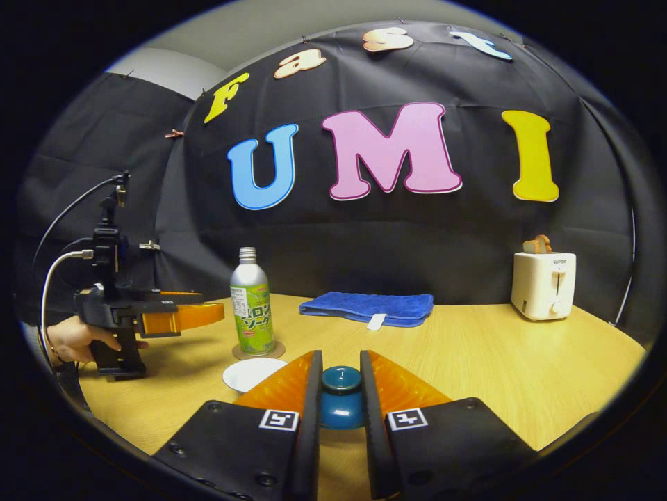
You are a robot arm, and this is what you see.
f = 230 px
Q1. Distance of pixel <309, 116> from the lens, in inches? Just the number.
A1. 26.8

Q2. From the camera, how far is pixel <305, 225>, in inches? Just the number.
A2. 29.6

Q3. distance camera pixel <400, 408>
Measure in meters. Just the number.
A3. 0.067

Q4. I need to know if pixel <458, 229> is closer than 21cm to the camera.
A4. No.

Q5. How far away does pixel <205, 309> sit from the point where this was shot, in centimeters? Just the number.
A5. 26.6

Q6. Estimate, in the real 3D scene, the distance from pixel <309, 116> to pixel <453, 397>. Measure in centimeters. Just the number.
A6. 93.7

